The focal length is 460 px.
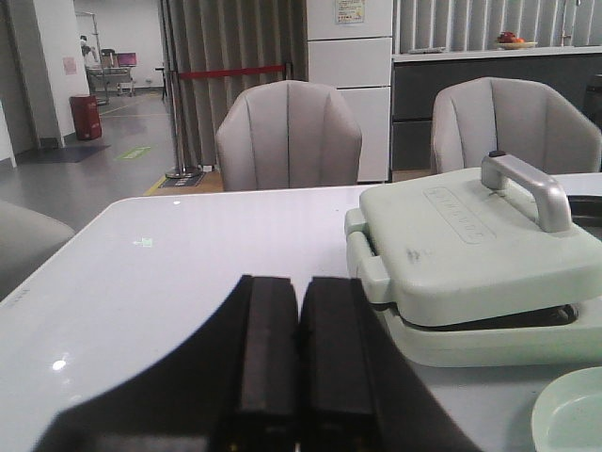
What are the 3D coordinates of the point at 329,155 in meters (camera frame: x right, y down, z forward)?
(0.096, -0.170, 1.589)

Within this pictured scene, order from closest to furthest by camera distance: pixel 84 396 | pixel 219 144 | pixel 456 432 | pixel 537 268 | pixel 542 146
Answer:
1. pixel 456 432
2. pixel 537 268
3. pixel 84 396
4. pixel 542 146
5. pixel 219 144

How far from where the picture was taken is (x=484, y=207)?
1.484 ft

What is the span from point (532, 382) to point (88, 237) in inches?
25.44

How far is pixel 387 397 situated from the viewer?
2.91 inches

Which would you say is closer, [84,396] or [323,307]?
[323,307]

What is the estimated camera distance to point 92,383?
0.411 meters

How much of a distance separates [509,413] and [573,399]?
0.050 metres

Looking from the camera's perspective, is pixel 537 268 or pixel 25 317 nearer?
pixel 537 268

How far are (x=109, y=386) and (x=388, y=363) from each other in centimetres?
39.2

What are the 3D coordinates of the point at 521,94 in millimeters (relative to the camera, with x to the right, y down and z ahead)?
(655, -329, 1385)

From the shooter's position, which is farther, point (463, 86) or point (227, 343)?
point (463, 86)

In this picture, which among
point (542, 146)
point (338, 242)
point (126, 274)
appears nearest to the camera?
point (126, 274)

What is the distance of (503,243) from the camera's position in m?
0.386

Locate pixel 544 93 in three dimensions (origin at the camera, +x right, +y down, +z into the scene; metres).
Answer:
(0.712, -0.327, 1.367)

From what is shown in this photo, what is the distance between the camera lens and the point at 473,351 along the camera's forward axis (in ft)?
1.184

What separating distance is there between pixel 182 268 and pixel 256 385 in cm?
56.6

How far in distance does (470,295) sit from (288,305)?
0.280 m

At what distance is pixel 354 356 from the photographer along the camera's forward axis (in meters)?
0.085

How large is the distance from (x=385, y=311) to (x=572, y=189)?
62.0 cm

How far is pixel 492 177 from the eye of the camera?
0.482 m

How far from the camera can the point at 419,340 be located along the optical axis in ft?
1.180

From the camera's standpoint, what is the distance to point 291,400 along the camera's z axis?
0.075 m
